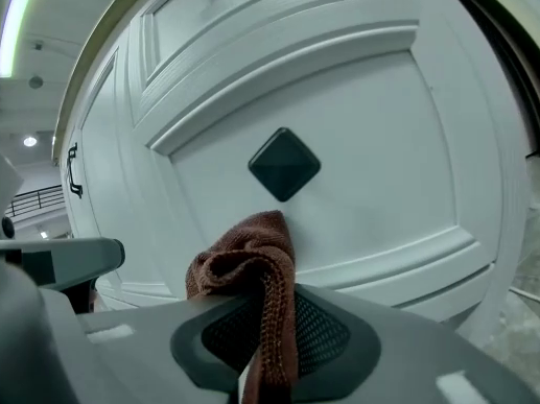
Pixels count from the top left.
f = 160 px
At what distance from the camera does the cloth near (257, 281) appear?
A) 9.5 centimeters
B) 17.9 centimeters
A
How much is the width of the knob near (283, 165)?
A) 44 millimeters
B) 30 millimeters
B
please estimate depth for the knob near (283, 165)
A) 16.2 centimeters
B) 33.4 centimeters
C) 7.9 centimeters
C
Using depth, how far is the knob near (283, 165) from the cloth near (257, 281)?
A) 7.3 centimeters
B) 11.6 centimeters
A
